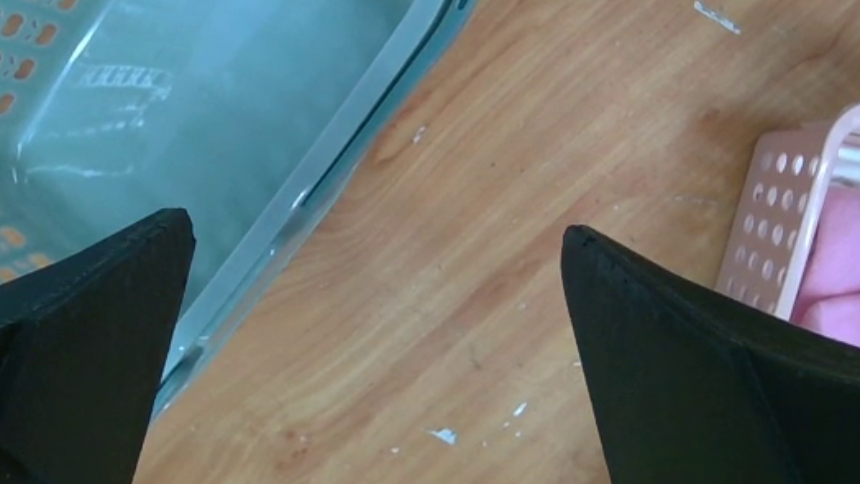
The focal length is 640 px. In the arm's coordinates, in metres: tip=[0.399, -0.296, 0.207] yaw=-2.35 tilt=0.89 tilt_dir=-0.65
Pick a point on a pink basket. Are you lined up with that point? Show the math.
Pink basket: at (795, 168)
Where the gripper would land if it went straight down: (436, 186)
Error right in the picture ~ 0.149 m
Error up in the picture ~ 0.014 m
Picture right, in the arm's axes = (cos(yaw), sin(yaw)) = (cos(-2.35), sin(-2.35)) = (-0.703, -0.711)
Picture up, in the arm's axes = (-sin(yaw), cos(yaw)) = (0.711, -0.703)
Move = error right * picture right + error up * picture up = 0.149 * (-0.703, -0.711) + 0.014 * (0.711, -0.703) = (-0.095, -0.116) m
New position = tip + move = (0.399, -0.296) + (-0.095, -0.116) = (0.304, -0.412) m
Length of the move = sqrt((-0.095)**2 + (-0.116)**2) = 0.150 m
Lined up (within 0.02 m)? 0.150 >= 0.02, so no
